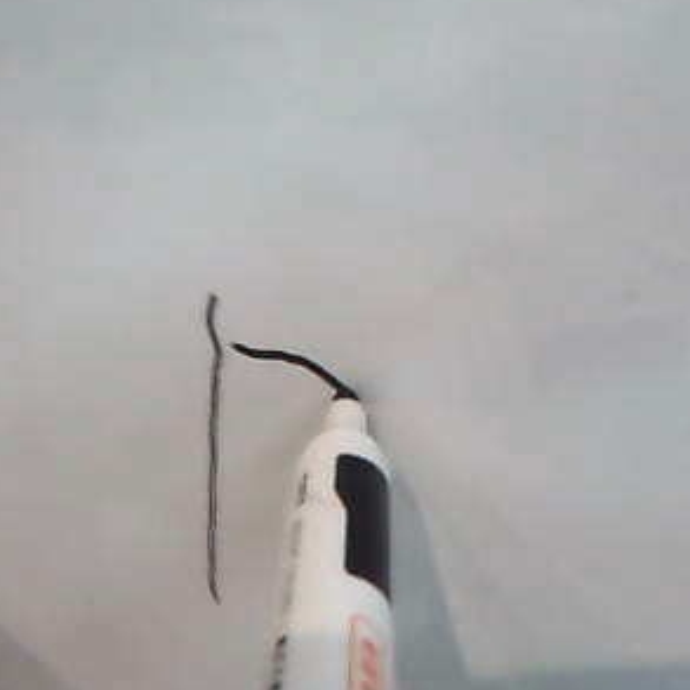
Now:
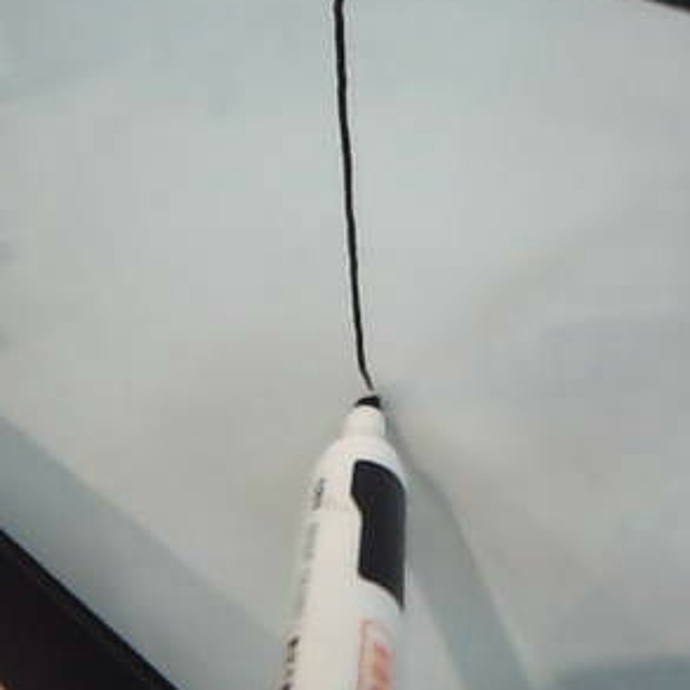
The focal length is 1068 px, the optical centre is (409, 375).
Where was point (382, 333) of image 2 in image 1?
[232, 574]
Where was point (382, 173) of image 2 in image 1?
[239, 478]
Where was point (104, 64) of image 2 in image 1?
[24, 331]
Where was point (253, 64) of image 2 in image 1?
[148, 378]
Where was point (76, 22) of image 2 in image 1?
[3, 296]
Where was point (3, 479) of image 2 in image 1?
out of view
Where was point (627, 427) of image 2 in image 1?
[398, 680]
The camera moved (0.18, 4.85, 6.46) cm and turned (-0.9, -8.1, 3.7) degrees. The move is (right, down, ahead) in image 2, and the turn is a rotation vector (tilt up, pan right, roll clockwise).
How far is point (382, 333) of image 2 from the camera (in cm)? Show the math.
Match in image 1: (232, 574)
Lens distortion: small
Without the rotation = (232, 574) rotated by (0.9, 8.1, -3.7) degrees = (397, 560)
Shift in y = 560 - 333 = 227 px
Pixels from centre = 560 - 375 = 185 px
Depth = (focal length × move down - pixels from centre × move ahead) / shift = (1068 × 4.85 - 185 × 6.46) / 227 = (5179.8 - 1195.1) / 227 = 3984.7 / 227 = 17.6 cm
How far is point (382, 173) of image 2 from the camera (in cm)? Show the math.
Match in image 1: (239, 478)
Lens distortion: small
Without the rotation = (239, 478) rotated by (0.9, 8.1, -3.7) degrees = (398, 466)
Shift in y = 466 - 173 = 293 px
Pixels from centre = 466 - 375 = 91 px
Depth = (focal length × move down - pixels from centre × move ahead) / shift = (1068 × 4.85 - 91 × 6.46) / 293 = (5179.8 - 587.86) / 293 = 4591.94 / 293 = 15.7 cm
